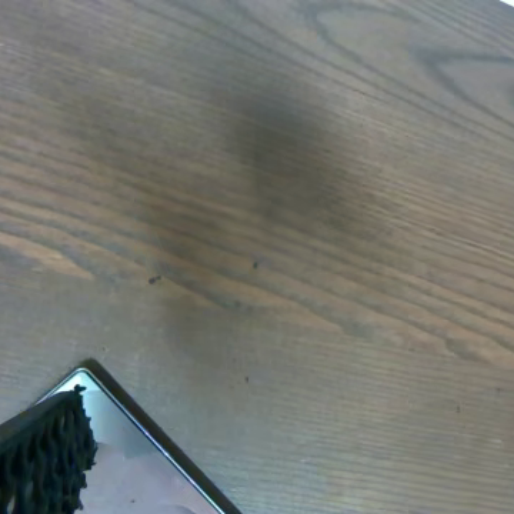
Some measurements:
**Question:** From the fingertips, how far forward (along the gripper axis) is the phone?
**Answer:** The phone: 10.7 centimeters.

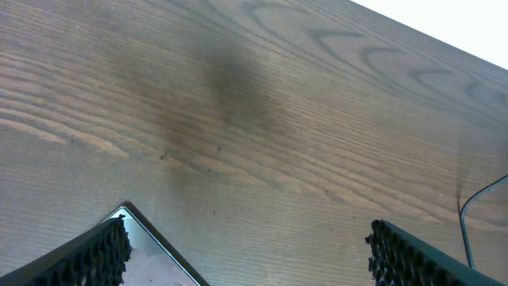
**Question:** From the fingertips, how far forward (along the gripper axis) is the phone?
**Answer:** The phone: 10.7 centimeters.

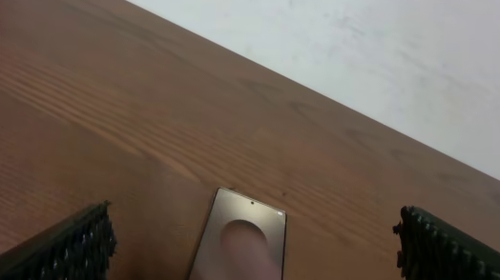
**Question:** From the fingertips, how far forward (along the gripper axis) is the phone?
**Answer:** The phone: 11.4 centimeters.

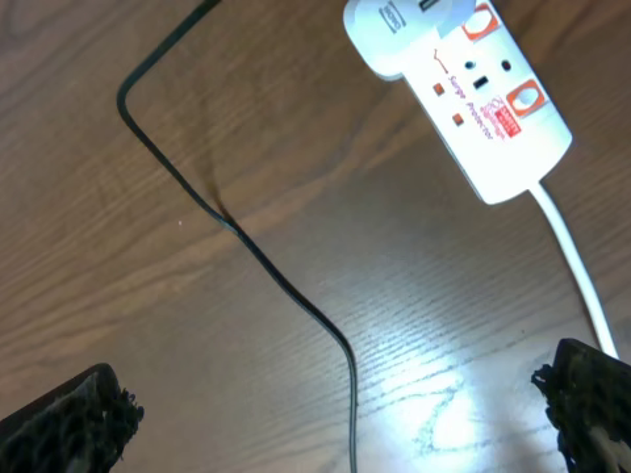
**Question:** From the fingertips, how far forward (along the gripper axis) is the white adaptor at x=467, y=61?
**Answer:** The white adaptor at x=467, y=61: 20.6 centimeters.

